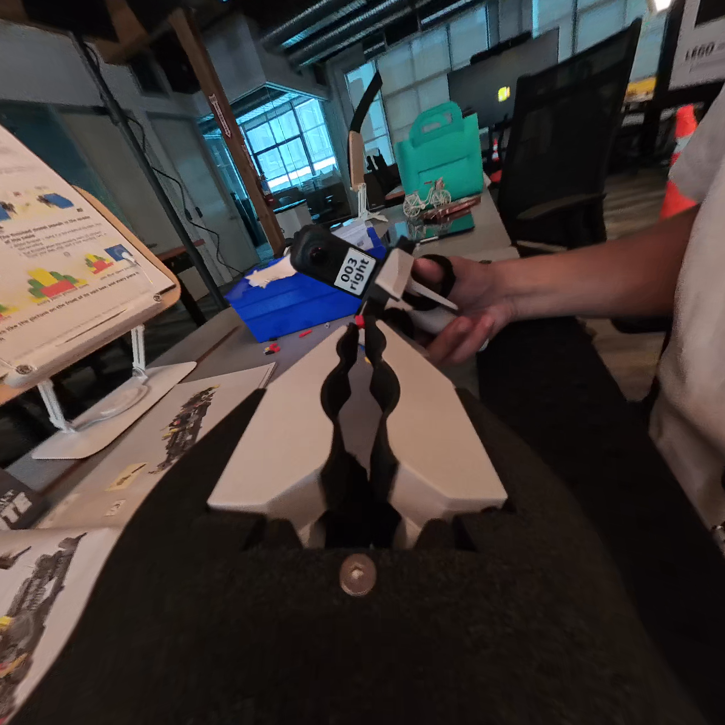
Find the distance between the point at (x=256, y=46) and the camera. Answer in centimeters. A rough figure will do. Roughly 431cm
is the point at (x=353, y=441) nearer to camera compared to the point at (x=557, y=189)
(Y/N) Y
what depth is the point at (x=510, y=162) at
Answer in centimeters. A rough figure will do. Roughly 120cm
